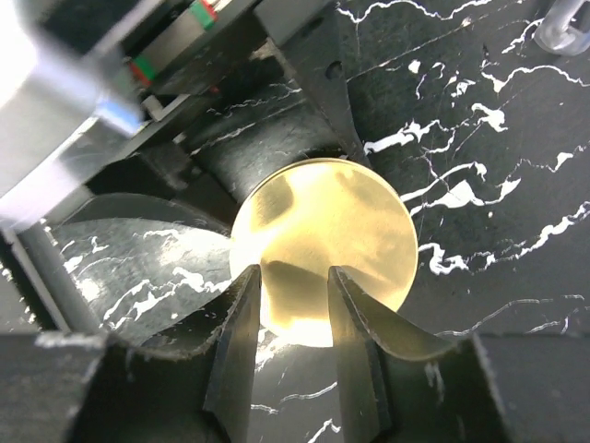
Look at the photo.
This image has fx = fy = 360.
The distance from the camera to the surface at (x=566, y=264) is 221 mm.
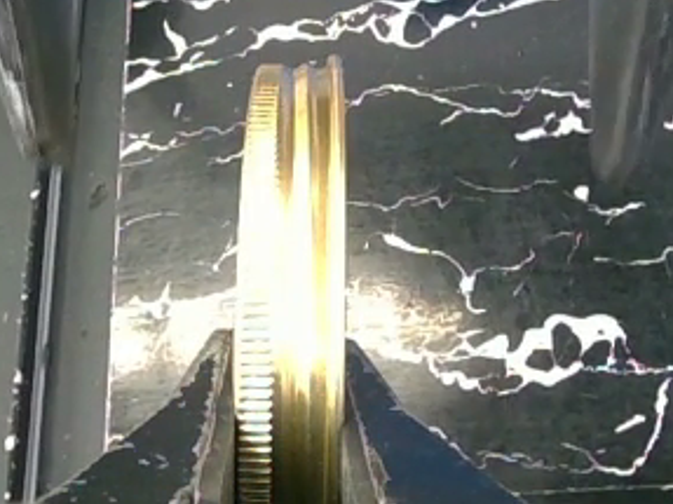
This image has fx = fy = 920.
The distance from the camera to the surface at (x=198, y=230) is 392 mm.
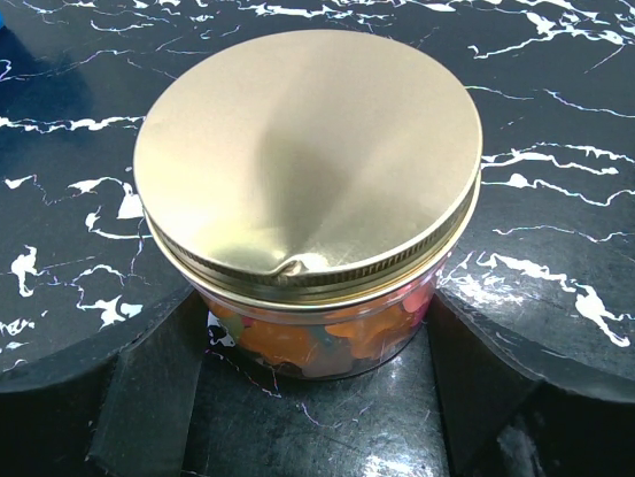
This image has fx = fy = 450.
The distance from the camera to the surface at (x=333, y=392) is 141 mm.
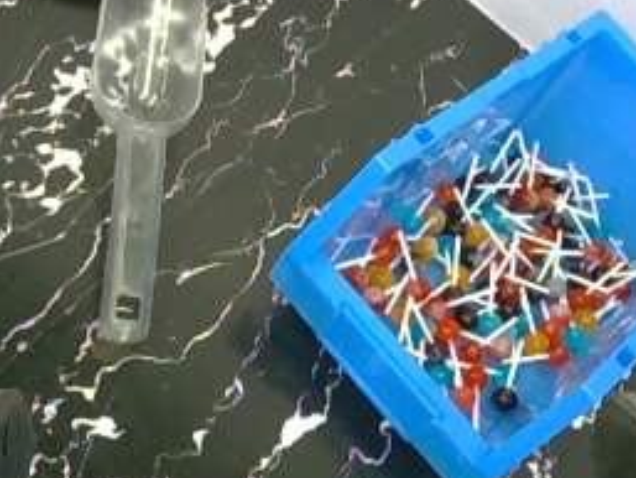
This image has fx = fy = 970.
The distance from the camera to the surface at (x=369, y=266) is 546 mm.
